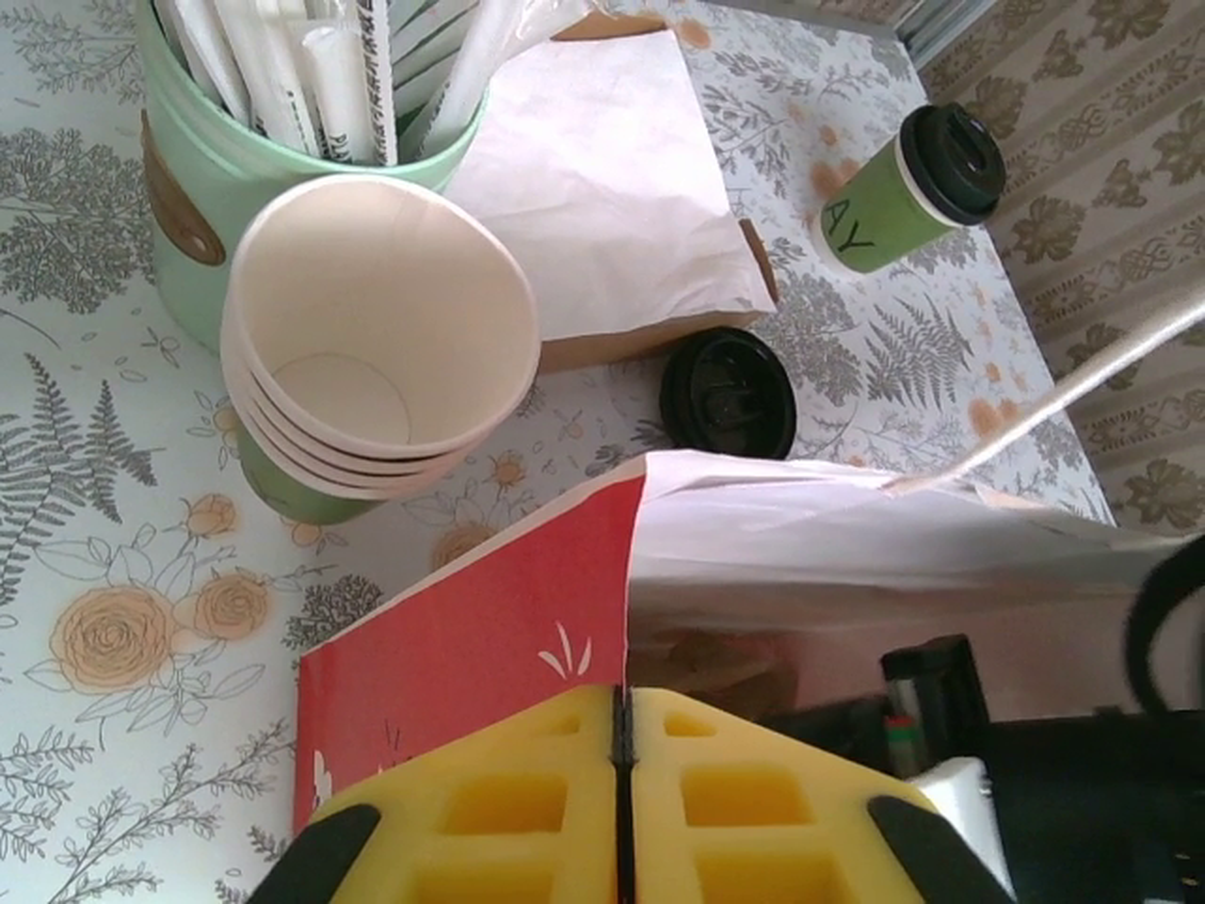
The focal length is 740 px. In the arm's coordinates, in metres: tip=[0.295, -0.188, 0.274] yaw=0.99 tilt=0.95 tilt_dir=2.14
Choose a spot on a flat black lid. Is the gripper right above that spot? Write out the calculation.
Flat black lid: pixel (727, 390)
Spot straight below the gripper: (314, 745)
Gap right in the picture ≈ 0.209 m
Gap up in the picture ≈ 0.201 m
Picture right, in the arm's axes = (cos(yaw), sin(yaw)) = (cos(0.99), sin(0.99)) = (0.549, 0.836)
Picture up, in the arm's axes = (-sin(yaw), cos(yaw)) = (-0.836, 0.549)
Move = gap right * picture right + gap up * picture up = 0.209 * (0.549, 0.836) + 0.201 * (-0.836, 0.549) = (-0.053, 0.285) m
New position = tip + move = (0.295, -0.188) + (-0.053, 0.285) = (0.242, 0.097) m
Length of the move = sqrt((-0.053)^2 + 0.285^2) = 0.290 m
Lined up (within 0.02 m)? 0.290 >= 0.02, so no
